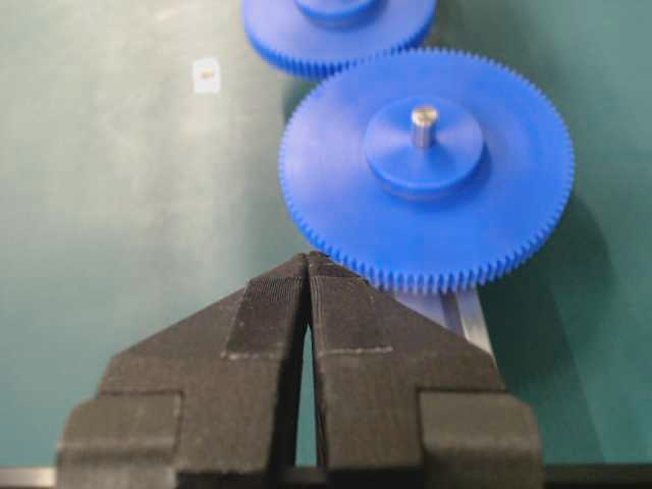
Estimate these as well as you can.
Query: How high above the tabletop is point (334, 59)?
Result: about 0.053 m
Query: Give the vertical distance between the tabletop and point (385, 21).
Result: about 0.053 m
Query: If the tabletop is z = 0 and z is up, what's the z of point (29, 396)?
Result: about 0.000 m
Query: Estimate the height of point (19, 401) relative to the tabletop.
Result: about 0.000 m
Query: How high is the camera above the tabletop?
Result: about 0.328 m
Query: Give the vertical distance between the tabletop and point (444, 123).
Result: about 0.062 m
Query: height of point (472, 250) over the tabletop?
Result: about 0.052 m
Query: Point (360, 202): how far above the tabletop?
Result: about 0.052 m
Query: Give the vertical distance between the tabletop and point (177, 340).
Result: about 0.253 m
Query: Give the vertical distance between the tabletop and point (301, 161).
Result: about 0.053 m
